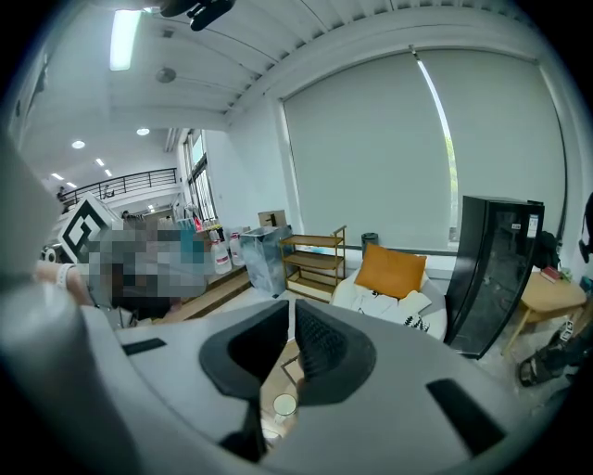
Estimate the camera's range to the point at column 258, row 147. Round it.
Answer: 6 feet
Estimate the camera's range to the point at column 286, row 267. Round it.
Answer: 6 feet
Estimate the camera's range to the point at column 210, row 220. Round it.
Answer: 13 feet
